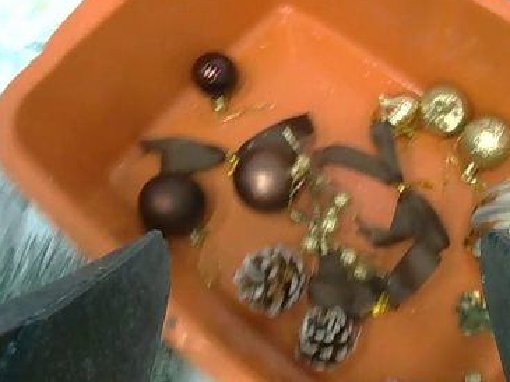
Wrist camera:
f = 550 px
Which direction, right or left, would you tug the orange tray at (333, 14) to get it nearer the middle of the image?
Left
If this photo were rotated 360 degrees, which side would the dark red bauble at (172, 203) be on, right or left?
Left
